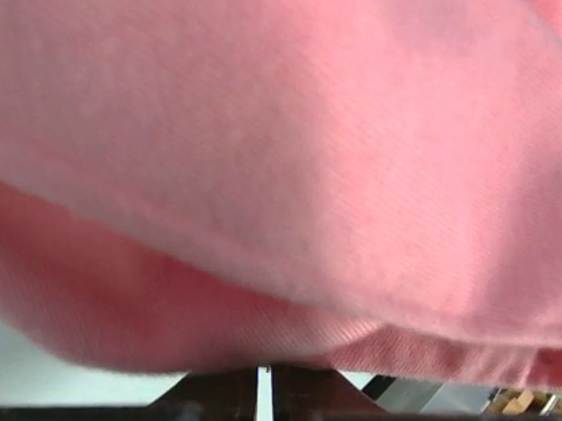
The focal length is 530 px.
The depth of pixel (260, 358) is 3 in.
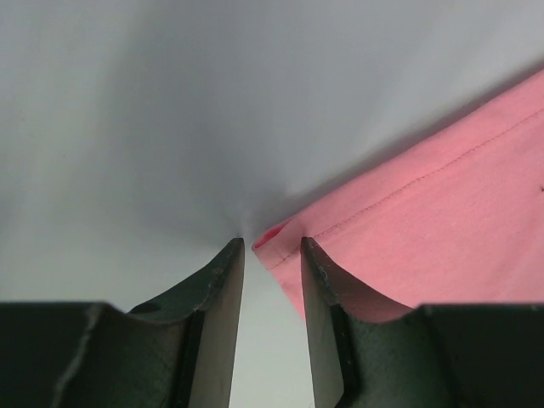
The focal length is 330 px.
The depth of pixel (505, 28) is 5 in.
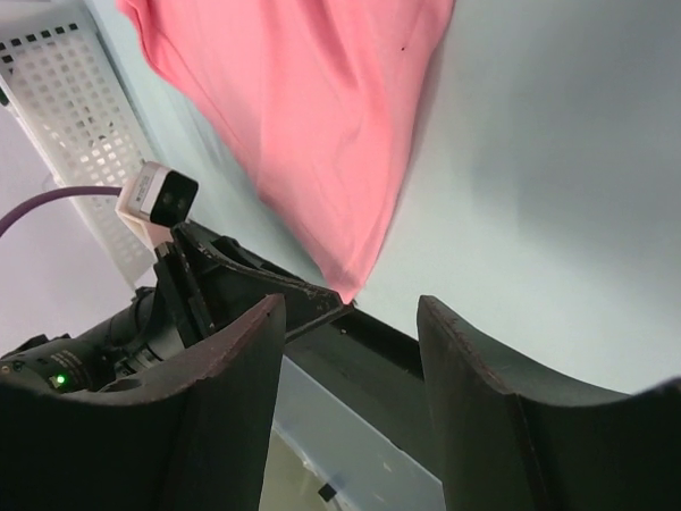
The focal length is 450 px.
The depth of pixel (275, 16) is 9 in.
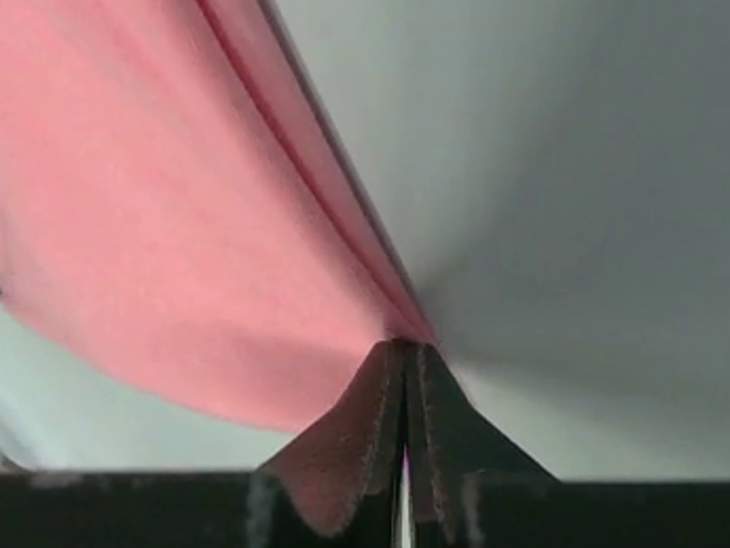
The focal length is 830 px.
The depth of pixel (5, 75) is 9 in.
